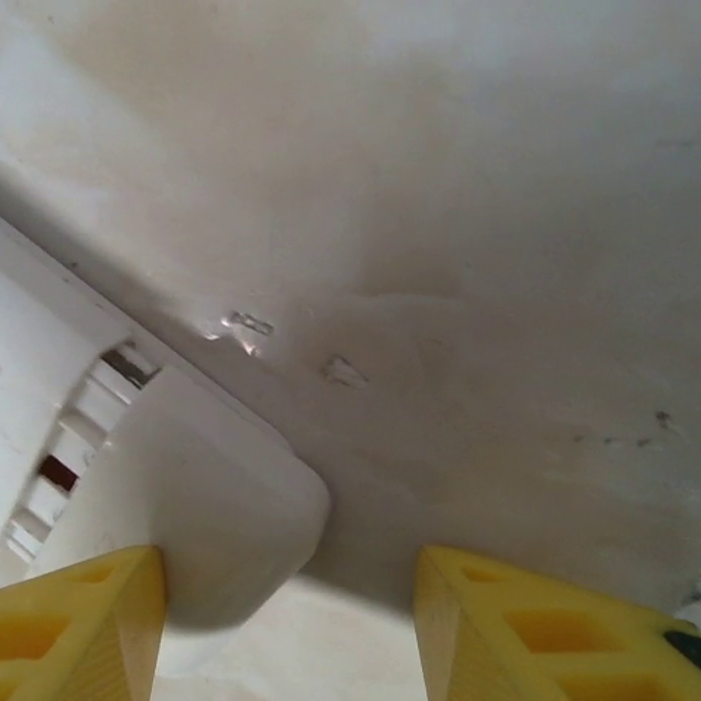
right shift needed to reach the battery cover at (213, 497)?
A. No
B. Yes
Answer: A
